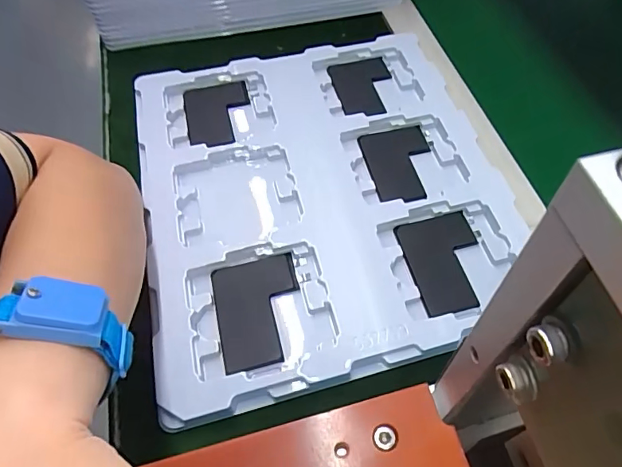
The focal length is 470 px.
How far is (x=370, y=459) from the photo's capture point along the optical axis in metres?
0.175

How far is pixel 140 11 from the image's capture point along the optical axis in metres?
0.489

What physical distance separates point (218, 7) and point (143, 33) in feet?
0.274

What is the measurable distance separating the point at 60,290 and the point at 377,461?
147 mm

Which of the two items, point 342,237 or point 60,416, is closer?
point 60,416

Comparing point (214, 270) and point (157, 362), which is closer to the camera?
point (157, 362)

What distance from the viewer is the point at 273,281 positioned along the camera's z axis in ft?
1.136

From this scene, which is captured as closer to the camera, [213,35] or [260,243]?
[260,243]

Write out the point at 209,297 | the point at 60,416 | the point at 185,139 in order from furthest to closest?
1. the point at 185,139
2. the point at 209,297
3. the point at 60,416

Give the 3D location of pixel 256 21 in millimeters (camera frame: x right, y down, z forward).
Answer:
(-57, -228, 511)

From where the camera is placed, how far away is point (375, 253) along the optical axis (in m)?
0.338

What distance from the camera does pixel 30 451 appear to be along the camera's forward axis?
163 mm

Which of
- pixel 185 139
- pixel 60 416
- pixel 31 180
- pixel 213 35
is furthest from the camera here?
pixel 213 35

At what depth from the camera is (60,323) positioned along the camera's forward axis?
0.196 m

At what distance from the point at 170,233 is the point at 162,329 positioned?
7.8 centimetres

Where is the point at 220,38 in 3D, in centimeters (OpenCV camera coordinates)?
(-9.7, -21.1, 52.1)

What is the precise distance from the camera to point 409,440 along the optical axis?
0.583ft

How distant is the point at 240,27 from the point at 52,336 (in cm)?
40.8

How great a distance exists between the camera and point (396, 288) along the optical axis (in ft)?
1.064

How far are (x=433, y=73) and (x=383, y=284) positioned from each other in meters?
0.234

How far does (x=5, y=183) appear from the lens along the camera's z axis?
0.268 meters

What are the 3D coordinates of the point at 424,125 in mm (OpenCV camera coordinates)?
(101, -96, 413)

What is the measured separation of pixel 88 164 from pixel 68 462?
0.203 m
